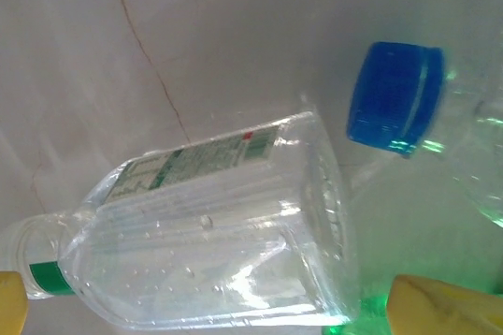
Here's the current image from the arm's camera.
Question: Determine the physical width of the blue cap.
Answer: 2.1 centimeters

